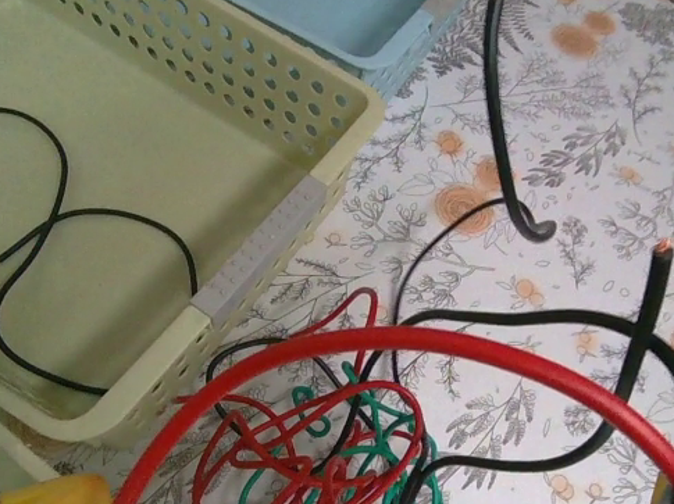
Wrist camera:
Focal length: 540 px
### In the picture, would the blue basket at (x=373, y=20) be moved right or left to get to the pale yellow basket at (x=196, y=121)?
Left

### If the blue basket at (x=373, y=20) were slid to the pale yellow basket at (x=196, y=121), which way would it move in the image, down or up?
Down

